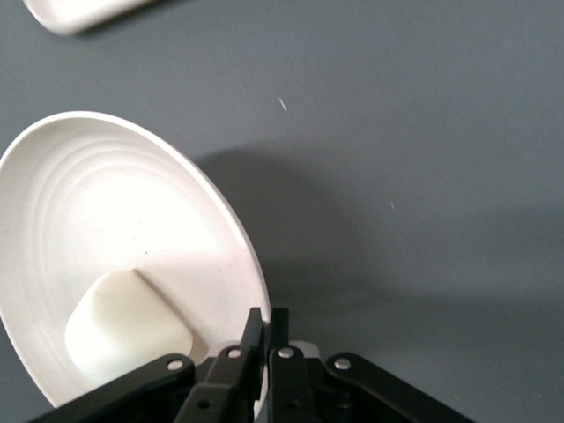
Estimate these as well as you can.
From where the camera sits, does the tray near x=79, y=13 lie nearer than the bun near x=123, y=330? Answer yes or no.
no
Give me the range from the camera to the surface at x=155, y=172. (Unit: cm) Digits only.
17.1
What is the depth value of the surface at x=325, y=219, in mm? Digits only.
238
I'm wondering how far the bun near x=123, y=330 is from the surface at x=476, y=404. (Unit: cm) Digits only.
23.5
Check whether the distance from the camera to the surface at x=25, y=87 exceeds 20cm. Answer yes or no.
yes
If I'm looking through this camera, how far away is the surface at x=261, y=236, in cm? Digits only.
25.2
